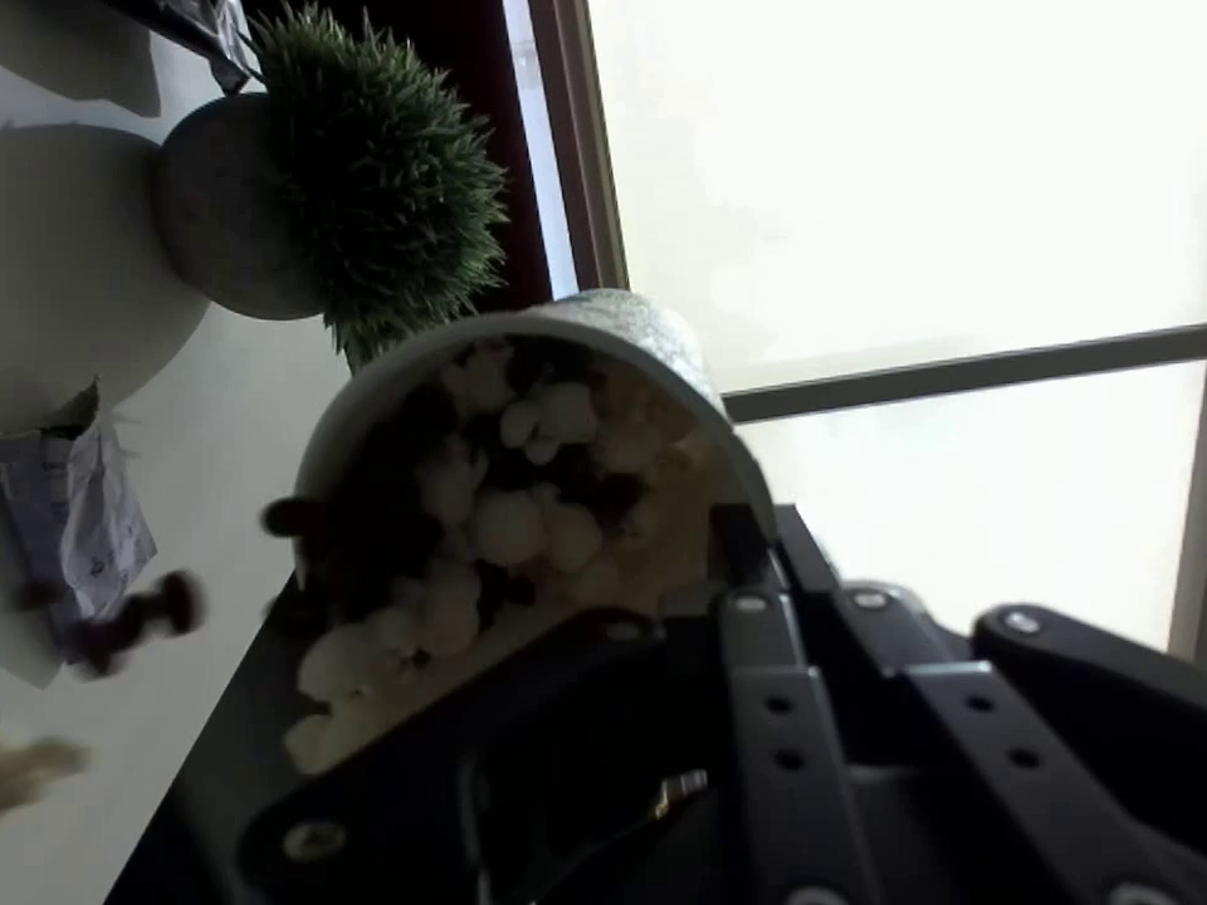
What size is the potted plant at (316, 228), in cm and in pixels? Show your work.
Actual size ≈ 12.2 cm
Opposite edges: (250, 315), (438, 72)
Size in the image = √((438 - 250)² + (315 - 72)²) = 307 px
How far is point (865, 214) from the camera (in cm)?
130.3
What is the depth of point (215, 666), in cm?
36.8
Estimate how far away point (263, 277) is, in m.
0.35
